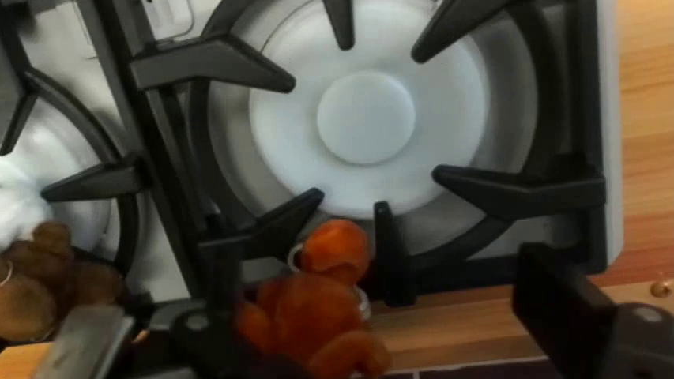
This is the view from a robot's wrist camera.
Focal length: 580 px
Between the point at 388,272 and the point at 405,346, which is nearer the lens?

The point at 388,272.

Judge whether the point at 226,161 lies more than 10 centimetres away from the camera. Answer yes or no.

Yes.

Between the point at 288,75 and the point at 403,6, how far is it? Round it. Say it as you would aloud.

Four centimetres.

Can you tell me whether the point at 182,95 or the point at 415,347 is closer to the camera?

The point at 182,95.

